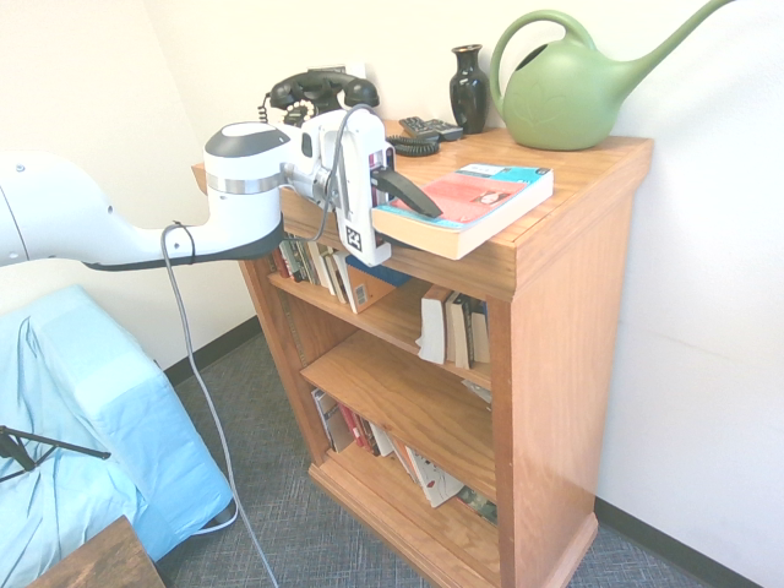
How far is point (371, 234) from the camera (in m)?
0.620
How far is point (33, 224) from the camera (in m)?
0.469
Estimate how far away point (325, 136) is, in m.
0.573
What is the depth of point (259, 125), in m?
0.631
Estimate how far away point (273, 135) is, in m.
0.619
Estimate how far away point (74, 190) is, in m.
0.488
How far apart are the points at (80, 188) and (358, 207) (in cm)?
30.0
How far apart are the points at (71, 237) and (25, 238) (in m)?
0.040
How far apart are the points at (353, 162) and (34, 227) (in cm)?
33.1
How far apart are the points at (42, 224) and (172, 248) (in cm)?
14.5
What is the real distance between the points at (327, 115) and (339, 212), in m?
0.124
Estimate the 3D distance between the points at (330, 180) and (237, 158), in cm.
11.6
